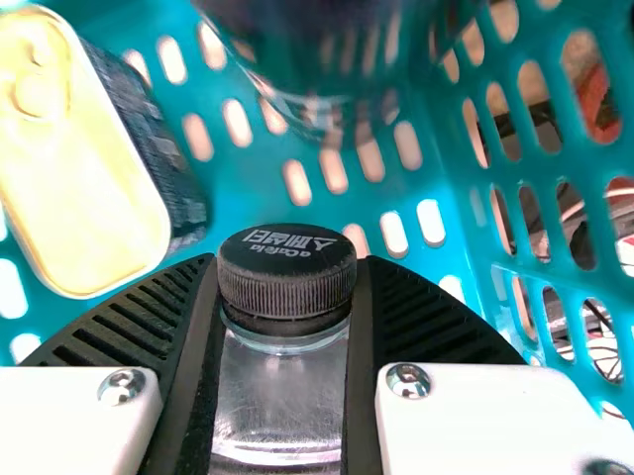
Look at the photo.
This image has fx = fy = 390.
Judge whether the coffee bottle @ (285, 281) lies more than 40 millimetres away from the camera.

Yes.

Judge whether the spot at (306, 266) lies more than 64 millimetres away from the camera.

Yes.

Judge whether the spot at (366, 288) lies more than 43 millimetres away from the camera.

Yes.

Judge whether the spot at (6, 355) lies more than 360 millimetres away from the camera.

No.

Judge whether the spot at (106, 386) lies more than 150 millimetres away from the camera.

No.

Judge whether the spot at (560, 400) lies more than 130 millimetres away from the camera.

No.

